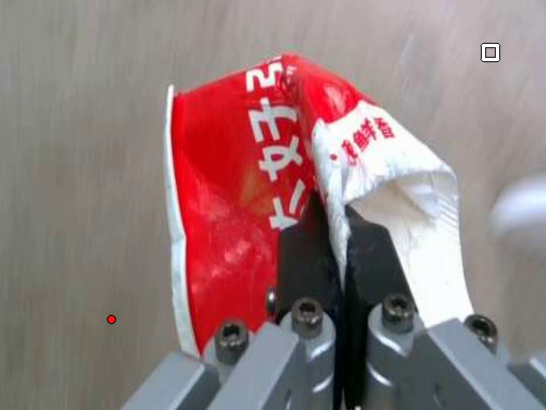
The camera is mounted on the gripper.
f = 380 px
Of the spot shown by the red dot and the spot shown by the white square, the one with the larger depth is the spot shown by the white square.
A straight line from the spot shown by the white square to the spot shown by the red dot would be 0.479 meters long.
